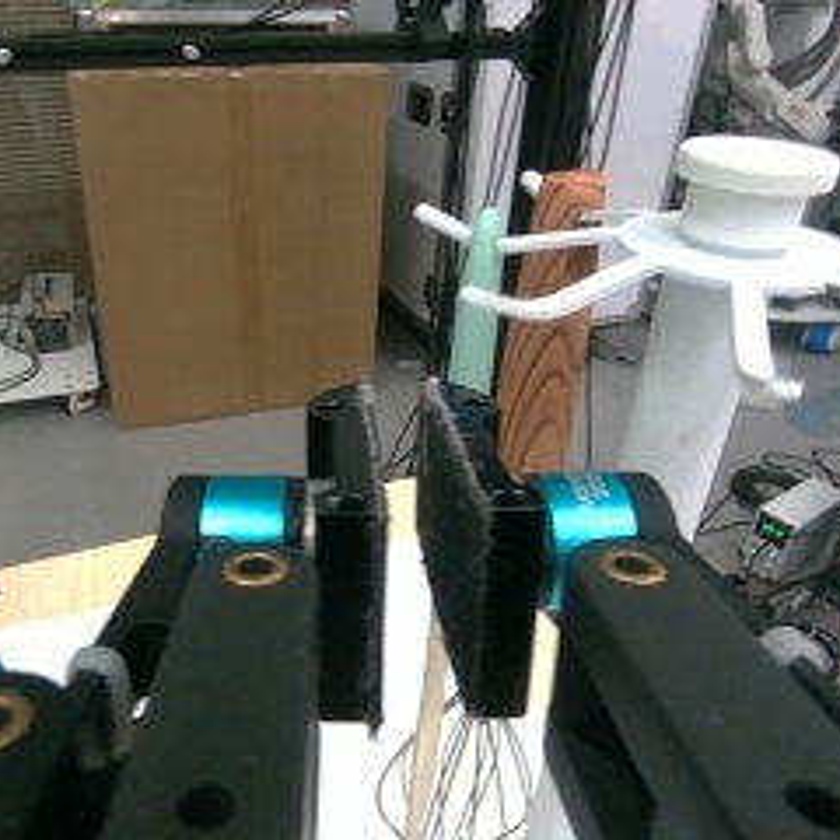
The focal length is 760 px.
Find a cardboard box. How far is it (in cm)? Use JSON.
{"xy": [232, 225], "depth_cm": 184.7}
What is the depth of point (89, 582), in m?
0.669
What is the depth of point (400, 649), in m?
0.590
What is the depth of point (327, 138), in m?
1.813
